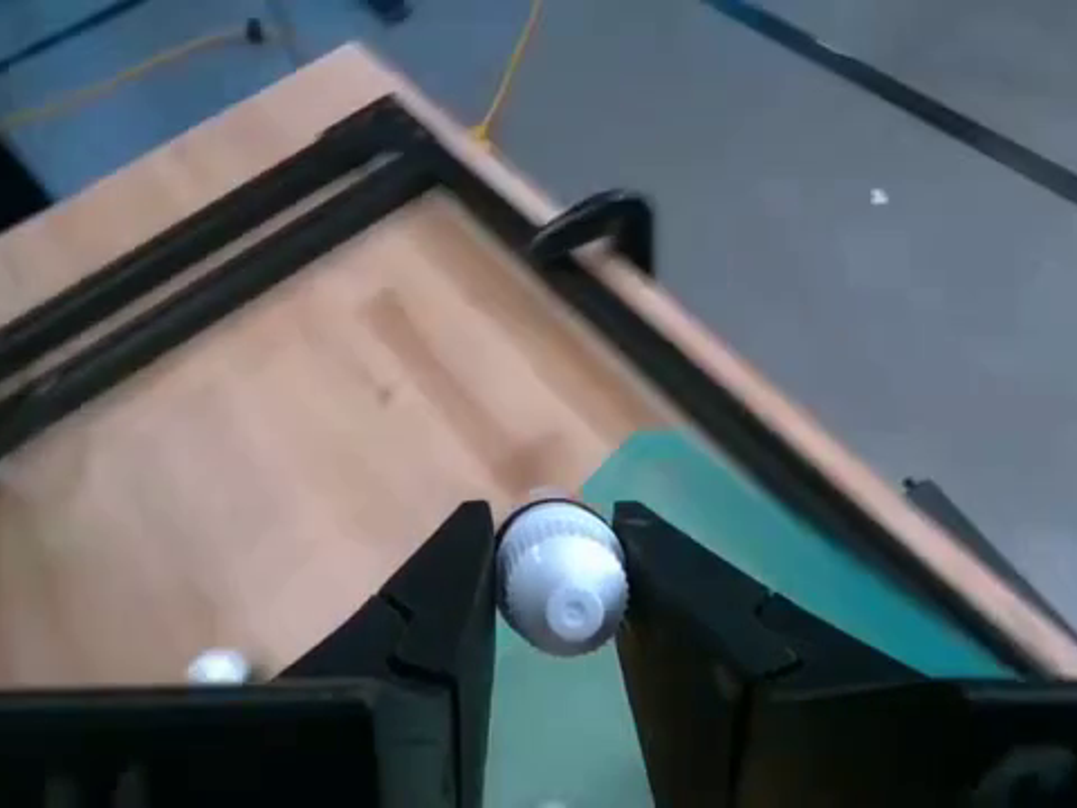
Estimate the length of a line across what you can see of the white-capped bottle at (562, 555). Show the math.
Real span: about 2.0 cm
Endpoints: (562, 499), (562, 656)
Span in pixels = 656 - 499 = 157 px
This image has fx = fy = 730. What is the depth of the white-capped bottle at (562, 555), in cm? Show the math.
Depth = focal length * real span / span in pixels = 730 * 2.0 / 157 = 9.3 cm
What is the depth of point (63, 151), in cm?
188.9
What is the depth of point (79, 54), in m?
2.122
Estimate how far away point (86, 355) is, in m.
0.428
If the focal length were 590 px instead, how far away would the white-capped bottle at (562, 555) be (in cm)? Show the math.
Depth = focal length * real span / span in pixels = 590 * 2.0 / 157 = 7.5 cm
